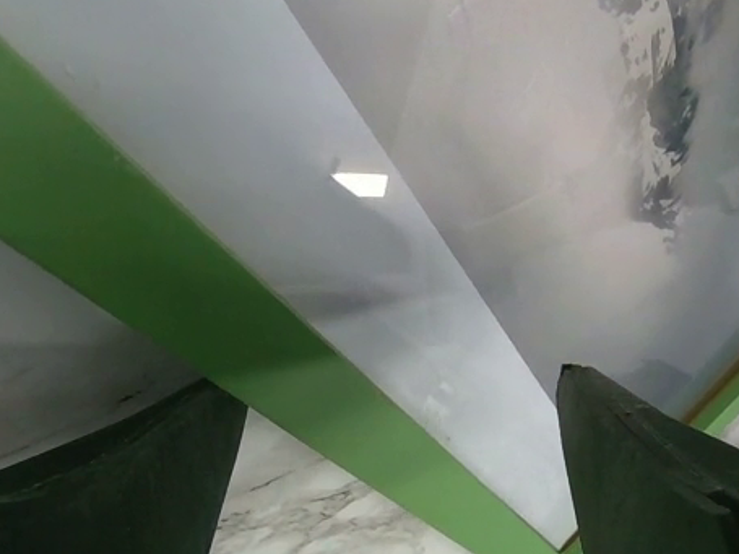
Question: camera to point <109, 488> distance pls
(Unit: mm) Use a full sentence.
Answer: The range from the camera to point <109, 488> is 88 millimeters.

Question: I'm wondering how far point <142, 519> is from point <595, 289>. (Unit: mm) Use a full sentence.
Answer: A string stretched from point <595, 289> to point <142, 519> would measure 160 millimeters.

Question: How much extra distance from the camera does point <725, 392> have compared with point <624, 340>? (Unit: mm) Use a full sentence.
Answer: The distance from the camera to point <725, 392> minus the distance to point <624, 340> comes out to 74 millimeters.

Question: Camera distance of point <595, 289>? (Unit: mm) Use a full sentence.
Answer: The depth of point <595, 289> is 209 millimeters.

Question: Quick one: depth of point <198, 77>? (Unit: mm) Use a full sentence.
Answer: The depth of point <198, 77> is 111 millimeters.

Question: Depth order question: does point <363, 376> come after point <142, 519> going away from the camera? Answer yes or no.
Answer: Yes.

Question: Estimate, in the real 3D scene, the distance from point <198, 77> to point <363, 376>. (Unit: mm) Use a full sentence.
Answer: The distance separating point <198, 77> and point <363, 376> is roughly 86 millimeters.

